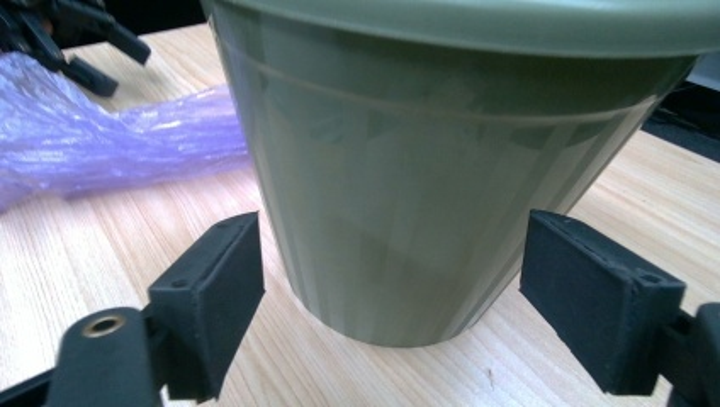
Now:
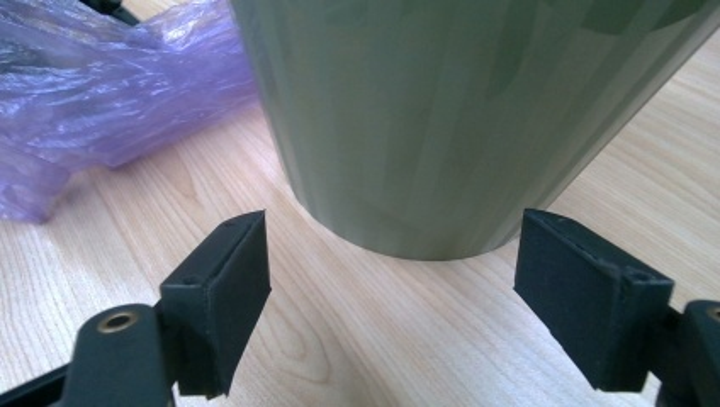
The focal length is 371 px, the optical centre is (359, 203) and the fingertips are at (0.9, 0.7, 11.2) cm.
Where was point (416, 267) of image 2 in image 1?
[386, 352]
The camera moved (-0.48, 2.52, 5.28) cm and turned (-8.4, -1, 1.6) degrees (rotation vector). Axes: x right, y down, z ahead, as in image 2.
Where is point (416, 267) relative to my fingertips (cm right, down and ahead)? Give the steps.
Same point in image 1: (386, 352)
Lens distortion: small, but the point shifts too little to triangulate reliably
Depth ~ 17.8 cm
Right of the camera = (x - centre x) * depth / focal length = (416 - 359) * 17.8 / 371 = 2.7 cm
Down from the camera = (y - centre y) * depth / focal length = (267 - 203) * 17.8 / 371 = 3.1 cm
Offset = (right, down, depth) - fingertips = (2.7, 3.1, 17.8) - (0.9, 0.7, 11.2) = (1.8, 2.4, 6.6) cm
Between the fingers? no
